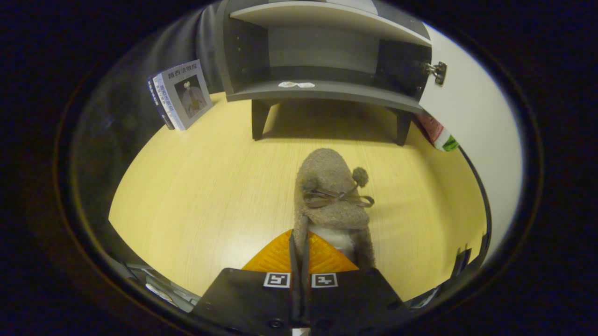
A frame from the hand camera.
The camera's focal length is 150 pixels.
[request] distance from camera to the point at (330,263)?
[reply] 8.5 cm
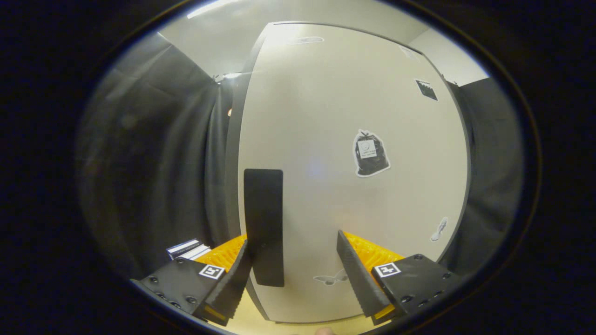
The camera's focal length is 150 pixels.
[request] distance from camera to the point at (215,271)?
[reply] 6.6 cm
